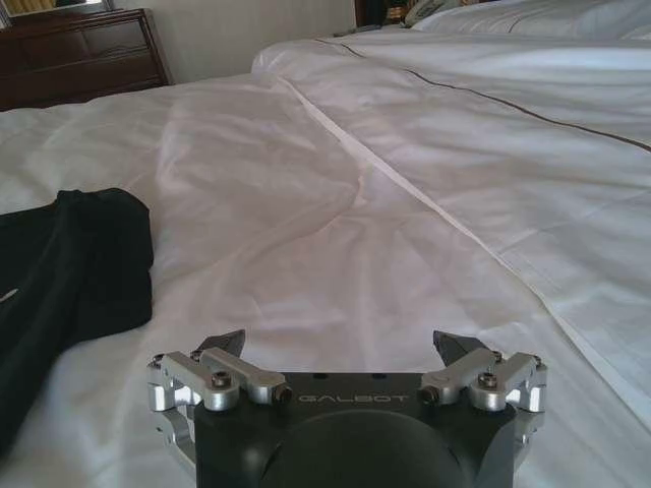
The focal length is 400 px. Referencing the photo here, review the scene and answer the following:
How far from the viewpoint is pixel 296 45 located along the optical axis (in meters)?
1.184

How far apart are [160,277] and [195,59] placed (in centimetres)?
321.5

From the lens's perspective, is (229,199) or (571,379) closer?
(571,379)

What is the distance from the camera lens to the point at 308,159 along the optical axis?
598mm

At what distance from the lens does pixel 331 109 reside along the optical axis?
728mm

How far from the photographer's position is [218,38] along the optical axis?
121.61 inches

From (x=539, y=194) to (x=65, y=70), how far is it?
3043 millimetres

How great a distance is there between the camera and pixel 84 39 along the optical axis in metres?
2.473

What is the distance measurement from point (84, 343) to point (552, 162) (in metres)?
0.457

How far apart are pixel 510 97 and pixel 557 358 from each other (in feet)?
1.374

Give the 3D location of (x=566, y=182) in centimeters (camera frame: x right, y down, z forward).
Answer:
(21.7, -5.7, 35.2)

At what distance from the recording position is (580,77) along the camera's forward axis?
1.763ft

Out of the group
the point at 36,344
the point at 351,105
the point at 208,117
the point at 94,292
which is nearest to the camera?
the point at 36,344

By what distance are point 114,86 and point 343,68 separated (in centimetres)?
239.2

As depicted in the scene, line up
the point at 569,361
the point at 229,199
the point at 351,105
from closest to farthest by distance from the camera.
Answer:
the point at 569,361
the point at 229,199
the point at 351,105

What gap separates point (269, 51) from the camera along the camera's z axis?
4.317 ft

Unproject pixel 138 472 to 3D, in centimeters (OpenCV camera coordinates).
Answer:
(-10.6, 13.1, 22.7)

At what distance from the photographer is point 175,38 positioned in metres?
3.011

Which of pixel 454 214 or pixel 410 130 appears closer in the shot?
pixel 454 214

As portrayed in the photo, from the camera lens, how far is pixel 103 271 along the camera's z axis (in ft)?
1.308

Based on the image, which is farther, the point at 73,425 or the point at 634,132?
the point at 634,132

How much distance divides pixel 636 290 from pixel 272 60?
49.28 inches

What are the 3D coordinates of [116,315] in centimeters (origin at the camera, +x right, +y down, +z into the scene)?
(-18.0, 6.1, 34.7)
